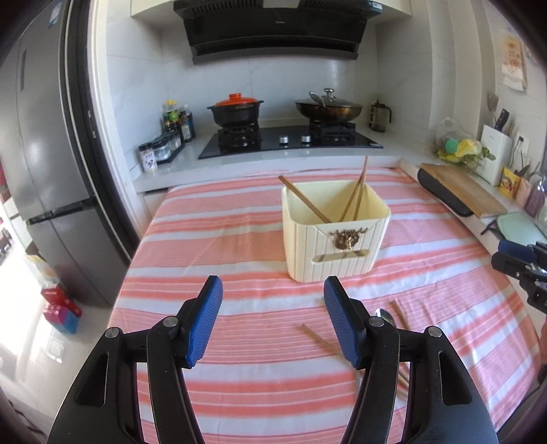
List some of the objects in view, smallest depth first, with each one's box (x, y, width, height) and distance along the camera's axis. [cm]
1. metal spoon: [374, 308, 35, 77], 25.9 cm
2. wooden chopstick: [298, 324, 111, 66], 26.1 cm
3. cream plastic basket: [282, 181, 109, 101], 30.1 cm
4. spice jar: [138, 142, 19, 30], 66.9 cm
5. spice jar: [151, 136, 20, 26], 71.7 cm
6. black pot with red lid: [208, 93, 56, 35], 75.9 cm
7. black gas stove: [198, 122, 185, 37], 83.7 cm
8. glass kettle: [369, 100, 23, 33], 98.3 cm

